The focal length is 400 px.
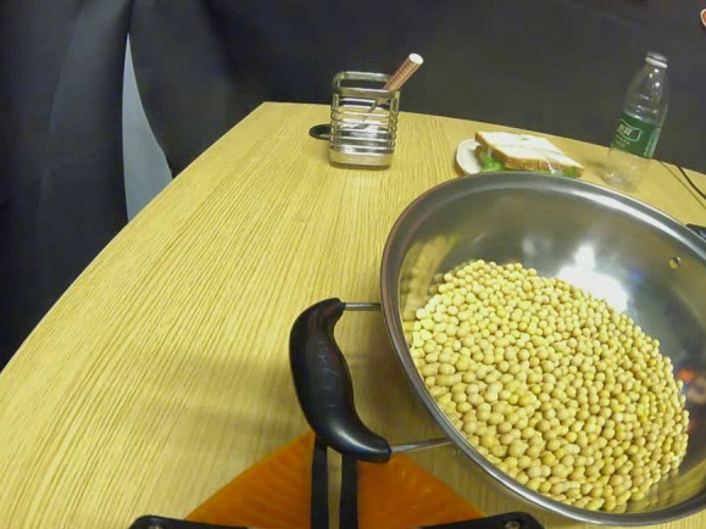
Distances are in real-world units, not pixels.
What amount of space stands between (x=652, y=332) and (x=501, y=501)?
0.626ft

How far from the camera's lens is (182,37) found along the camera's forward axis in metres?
0.572

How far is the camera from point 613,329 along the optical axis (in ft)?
0.768

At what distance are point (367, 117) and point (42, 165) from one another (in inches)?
19.60

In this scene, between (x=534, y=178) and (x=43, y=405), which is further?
(x=534, y=178)

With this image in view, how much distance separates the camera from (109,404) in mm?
166

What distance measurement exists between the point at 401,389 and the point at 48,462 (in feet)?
0.650

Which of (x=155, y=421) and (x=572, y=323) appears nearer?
(x=155, y=421)

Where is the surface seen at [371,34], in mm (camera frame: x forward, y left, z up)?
(581, -39, 462)

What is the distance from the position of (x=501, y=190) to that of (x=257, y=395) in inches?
8.97

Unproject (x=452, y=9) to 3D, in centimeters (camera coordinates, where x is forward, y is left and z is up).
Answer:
(52.1, -18.3, 49.6)

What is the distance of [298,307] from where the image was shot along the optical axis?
0.802 ft

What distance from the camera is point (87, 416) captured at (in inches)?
6.14

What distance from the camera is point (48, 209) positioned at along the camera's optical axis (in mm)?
474

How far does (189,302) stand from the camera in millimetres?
236

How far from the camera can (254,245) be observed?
29.2 cm

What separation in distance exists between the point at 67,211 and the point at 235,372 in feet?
1.768

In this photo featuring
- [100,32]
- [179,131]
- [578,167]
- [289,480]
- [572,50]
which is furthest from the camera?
[179,131]

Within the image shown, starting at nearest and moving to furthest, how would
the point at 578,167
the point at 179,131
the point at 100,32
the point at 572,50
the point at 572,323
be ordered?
the point at 572,323 → the point at 578,167 → the point at 100,32 → the point at 572,50 → the point at 179,131

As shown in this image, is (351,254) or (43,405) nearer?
(43,405)

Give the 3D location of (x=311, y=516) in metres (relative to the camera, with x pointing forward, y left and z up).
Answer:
(0.087, 0.010, -0.080)

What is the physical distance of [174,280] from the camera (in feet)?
0.819

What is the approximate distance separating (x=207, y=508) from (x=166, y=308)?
0.171m
